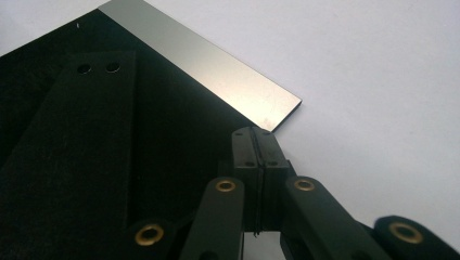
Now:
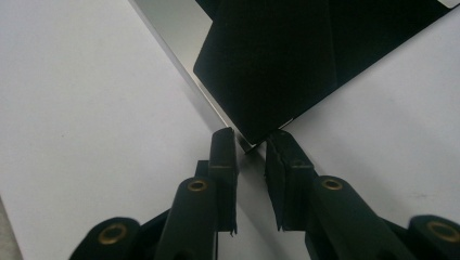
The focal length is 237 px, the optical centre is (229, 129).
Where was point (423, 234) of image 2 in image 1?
on the gripper
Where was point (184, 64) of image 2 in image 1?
out of view
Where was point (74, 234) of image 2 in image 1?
out of view
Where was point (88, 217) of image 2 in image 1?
out of view
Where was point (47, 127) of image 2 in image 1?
out of view
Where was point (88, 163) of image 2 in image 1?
out of view
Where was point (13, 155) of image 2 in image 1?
out of view
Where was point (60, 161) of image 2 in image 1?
out of view
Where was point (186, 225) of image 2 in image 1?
on the gripper
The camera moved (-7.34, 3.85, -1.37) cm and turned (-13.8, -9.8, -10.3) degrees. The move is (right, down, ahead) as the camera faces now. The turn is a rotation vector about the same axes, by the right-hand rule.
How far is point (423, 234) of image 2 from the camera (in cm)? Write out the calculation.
In image 1: it moves with the camera, so can't triangulate
Depth by eye: about 5.1 cm
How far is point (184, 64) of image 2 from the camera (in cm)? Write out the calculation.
In image 1: out of view, so can't triangulate
Depth by eye: about 13.4 cm
